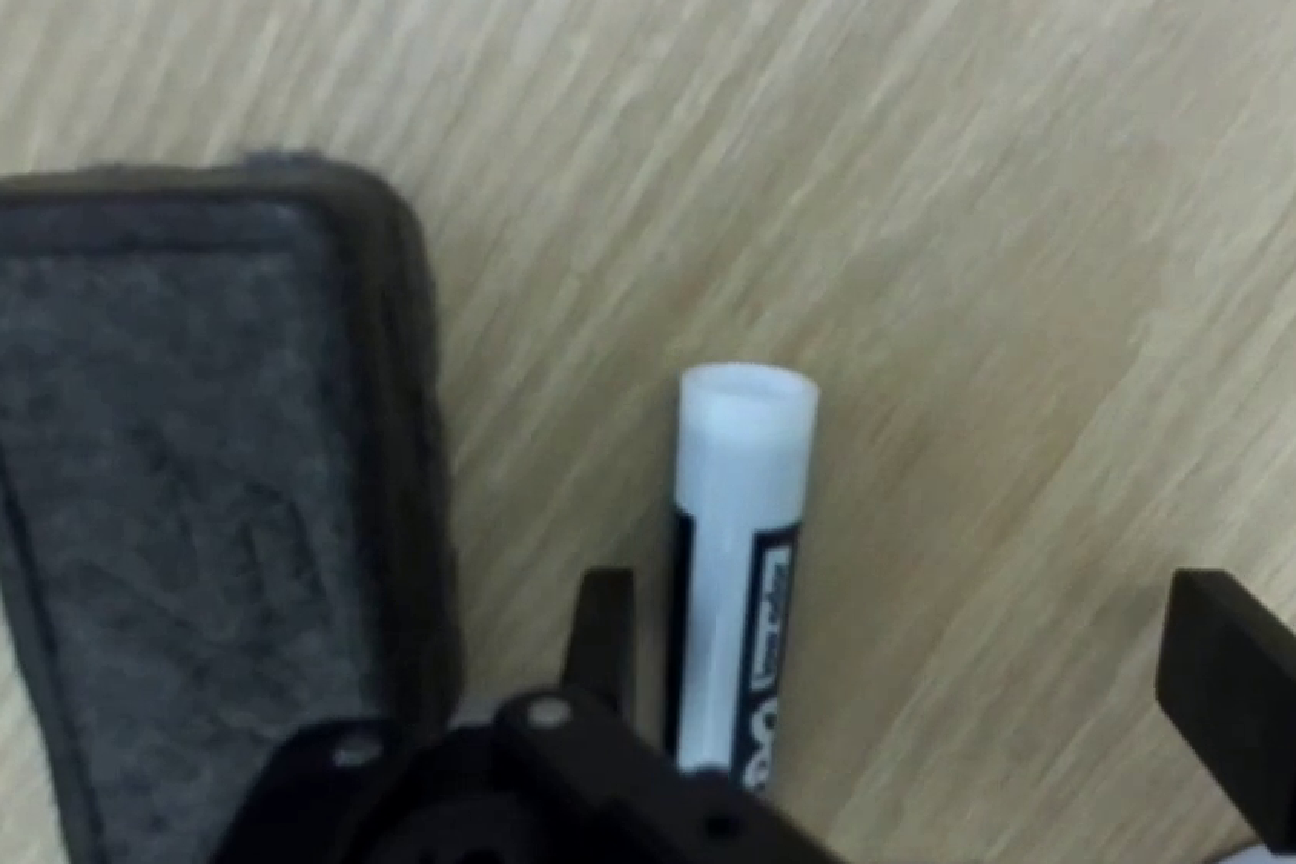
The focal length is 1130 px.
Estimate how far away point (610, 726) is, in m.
0.12
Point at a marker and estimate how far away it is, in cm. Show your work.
Pixel: (745, 554)
Opposite edges: (674, 571), (790, 581)
Size in pixels = sqrt((790 - 674)^2 + (581 - 571)^2) = 116 px
Physical size ≈ 1.6 cm
Distance = focal length * physical size / size in pixels = 1130 * 1.6 / 116 = 15.6 cm
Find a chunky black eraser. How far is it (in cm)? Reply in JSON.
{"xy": [172, 554], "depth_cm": 13.0}
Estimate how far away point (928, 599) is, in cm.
16.9
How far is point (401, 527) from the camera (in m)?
0.14
